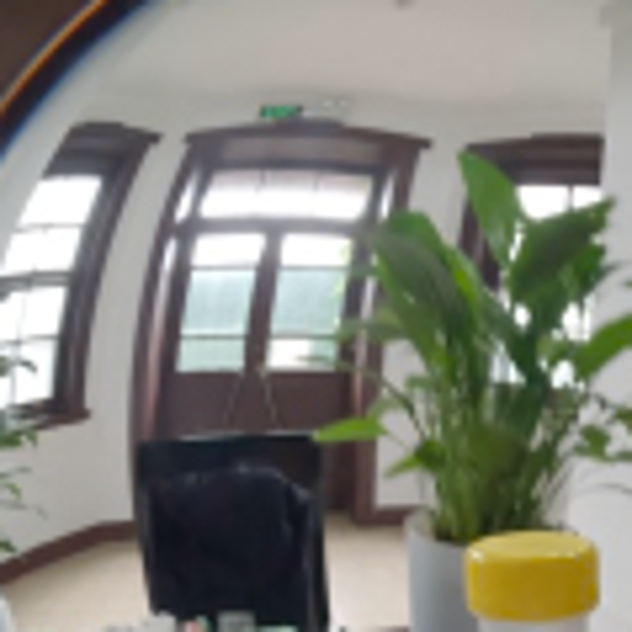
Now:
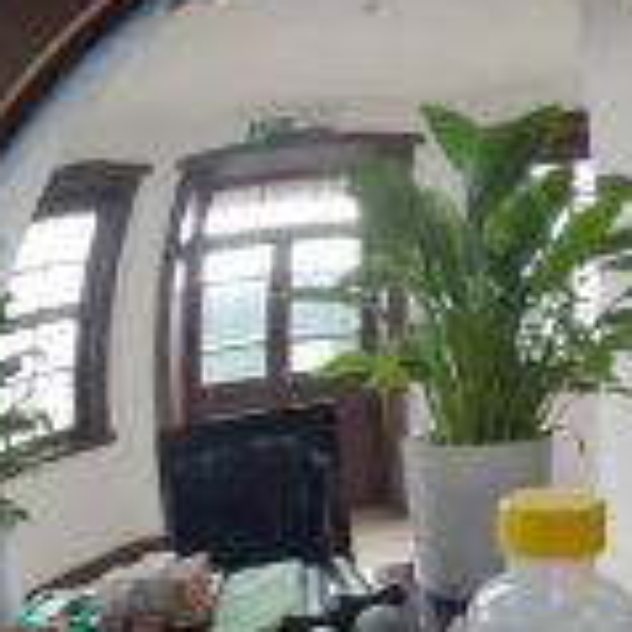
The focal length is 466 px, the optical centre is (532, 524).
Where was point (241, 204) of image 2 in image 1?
[240, 188]
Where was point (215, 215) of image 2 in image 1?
[213, 195]
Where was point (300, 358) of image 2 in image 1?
[277, 354]
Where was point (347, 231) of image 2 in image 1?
[341, 230]
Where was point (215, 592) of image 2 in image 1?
out of view
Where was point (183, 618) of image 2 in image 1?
out of view
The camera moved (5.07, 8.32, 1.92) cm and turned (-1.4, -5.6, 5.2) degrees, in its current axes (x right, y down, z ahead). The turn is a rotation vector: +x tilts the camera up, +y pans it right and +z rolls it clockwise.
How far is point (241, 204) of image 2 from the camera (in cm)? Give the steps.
Same point in image 1: (240, 188)
Lens distortion: too large to triangulate
Estimated depth ≈ 232.8 cm
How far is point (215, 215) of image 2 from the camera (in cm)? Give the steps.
Same point in image 1: (213, 195)
Lens distortion: too large to triangulate
Estimated depth ≈ 225.3 cm
